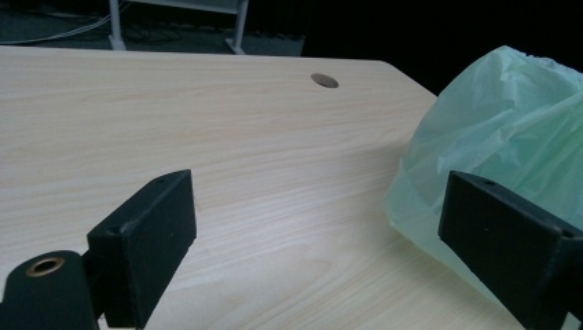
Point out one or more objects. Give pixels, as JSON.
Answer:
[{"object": "bag", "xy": [497, 145]}]

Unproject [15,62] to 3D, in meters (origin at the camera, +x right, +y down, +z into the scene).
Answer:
(-0.293, -0.109, 0.315)

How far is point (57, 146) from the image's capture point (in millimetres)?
250

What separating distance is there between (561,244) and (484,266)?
0.076 ft

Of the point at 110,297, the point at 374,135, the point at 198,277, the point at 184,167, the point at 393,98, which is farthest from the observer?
the point at 393,98

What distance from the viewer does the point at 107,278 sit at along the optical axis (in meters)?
0.062

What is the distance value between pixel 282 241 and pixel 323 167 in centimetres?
11.4

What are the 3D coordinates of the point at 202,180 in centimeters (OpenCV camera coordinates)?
(-7.9, 1.4, 26.6)

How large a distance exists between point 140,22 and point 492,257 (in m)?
2.470

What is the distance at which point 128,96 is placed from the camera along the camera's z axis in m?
0.326

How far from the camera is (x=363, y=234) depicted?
0.887 ft

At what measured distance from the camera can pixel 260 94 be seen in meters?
0.409

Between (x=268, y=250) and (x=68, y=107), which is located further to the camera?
(x=68, y=107)

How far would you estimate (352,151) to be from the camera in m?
0.366

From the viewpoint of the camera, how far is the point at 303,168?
31.6 centimetres

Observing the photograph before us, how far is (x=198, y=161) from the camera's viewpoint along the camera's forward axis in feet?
0.925

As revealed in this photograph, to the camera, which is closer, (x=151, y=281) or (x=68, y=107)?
(x=151, y=281)
